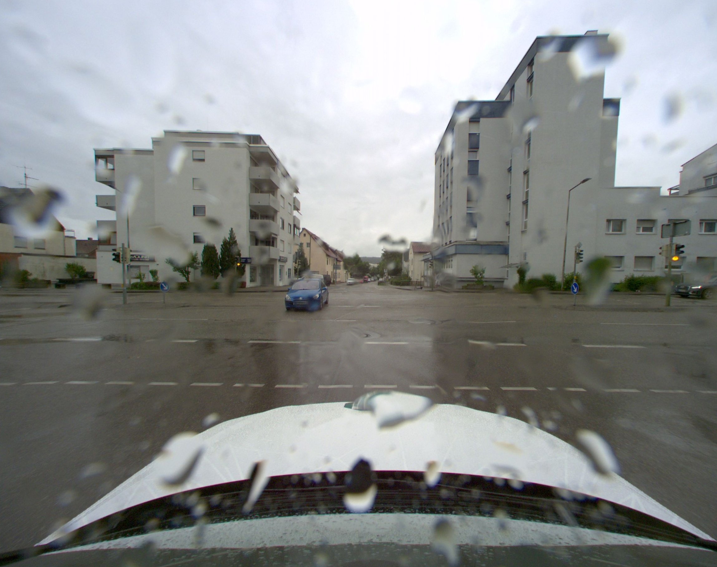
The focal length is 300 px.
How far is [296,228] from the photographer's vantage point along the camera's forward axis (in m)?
45.8

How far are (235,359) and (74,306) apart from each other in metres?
16.8

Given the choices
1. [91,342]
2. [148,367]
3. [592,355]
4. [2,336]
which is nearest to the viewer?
[148,367]

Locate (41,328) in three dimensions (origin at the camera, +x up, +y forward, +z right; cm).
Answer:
(-156, 1091, -1125)

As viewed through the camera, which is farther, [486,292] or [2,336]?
[486,292]

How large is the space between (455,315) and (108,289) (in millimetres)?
29439

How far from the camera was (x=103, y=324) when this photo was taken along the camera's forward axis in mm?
11458

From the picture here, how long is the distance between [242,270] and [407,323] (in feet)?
76.4

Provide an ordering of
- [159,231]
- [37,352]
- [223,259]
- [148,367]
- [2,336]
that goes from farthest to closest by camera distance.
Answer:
[159,231] > [223,259] > [2,336] > [37,352] > [148,367]

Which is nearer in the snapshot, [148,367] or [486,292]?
[148,367]

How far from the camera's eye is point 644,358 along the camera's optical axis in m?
6.22

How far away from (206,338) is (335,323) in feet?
13.9

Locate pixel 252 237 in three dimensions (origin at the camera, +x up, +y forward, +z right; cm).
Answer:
(497, 3360, -1164)

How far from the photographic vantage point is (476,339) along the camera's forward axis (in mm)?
8259

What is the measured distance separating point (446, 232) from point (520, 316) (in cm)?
2694

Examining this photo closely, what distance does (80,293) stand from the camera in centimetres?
2478

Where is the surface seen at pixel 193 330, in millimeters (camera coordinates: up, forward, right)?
(-1534, 10035, -5447)

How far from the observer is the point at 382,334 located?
9.16 metres

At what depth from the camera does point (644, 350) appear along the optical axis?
6.95 metres

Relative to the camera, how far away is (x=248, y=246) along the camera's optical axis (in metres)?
32.1

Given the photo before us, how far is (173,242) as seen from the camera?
31398mm

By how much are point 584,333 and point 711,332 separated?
4.08 m

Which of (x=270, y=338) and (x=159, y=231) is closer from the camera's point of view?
(x=270, y=338)
